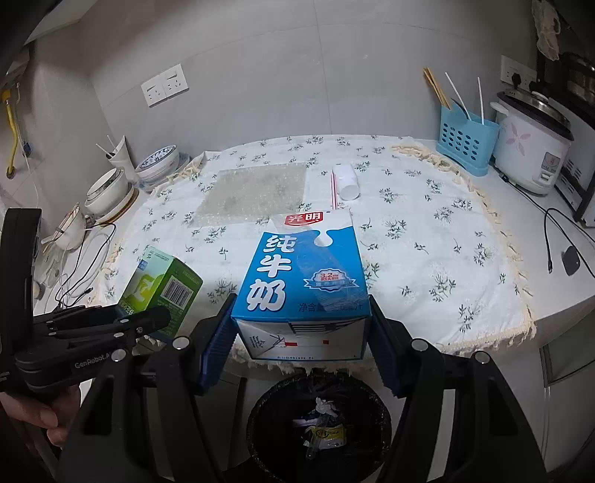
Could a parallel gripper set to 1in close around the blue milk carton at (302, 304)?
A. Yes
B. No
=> B
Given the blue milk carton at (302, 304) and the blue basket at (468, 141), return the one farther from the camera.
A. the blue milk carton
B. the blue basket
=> B
